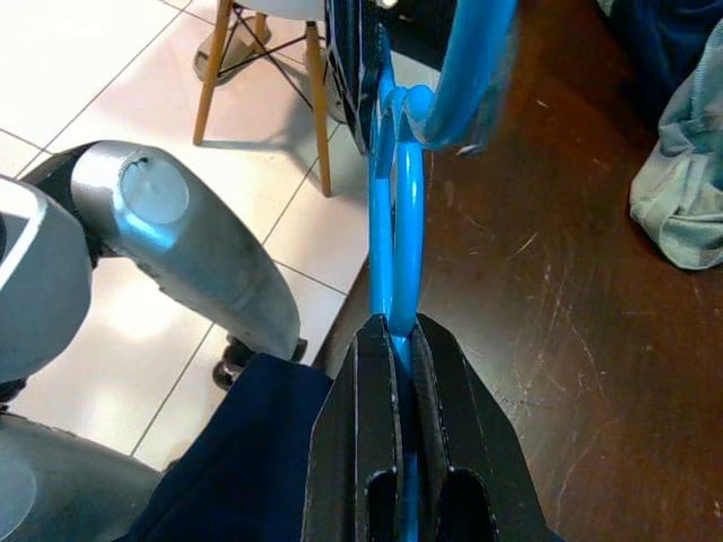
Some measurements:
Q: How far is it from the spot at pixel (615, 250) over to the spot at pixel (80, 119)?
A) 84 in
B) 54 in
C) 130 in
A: B
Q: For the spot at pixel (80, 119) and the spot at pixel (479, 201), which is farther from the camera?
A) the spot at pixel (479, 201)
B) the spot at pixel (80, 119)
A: B
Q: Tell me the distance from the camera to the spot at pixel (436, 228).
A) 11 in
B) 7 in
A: A
